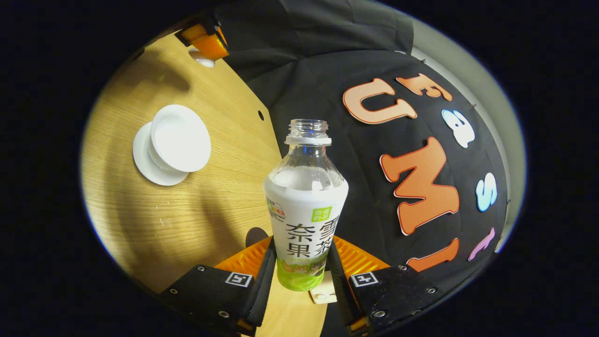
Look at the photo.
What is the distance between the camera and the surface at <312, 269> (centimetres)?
9.6 cm

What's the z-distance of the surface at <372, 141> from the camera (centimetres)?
42.2 cm

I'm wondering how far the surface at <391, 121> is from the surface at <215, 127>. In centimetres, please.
51.2 cm

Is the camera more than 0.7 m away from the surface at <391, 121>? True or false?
false

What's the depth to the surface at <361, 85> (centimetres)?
49.3 cm

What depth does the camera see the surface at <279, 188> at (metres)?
0.075 m

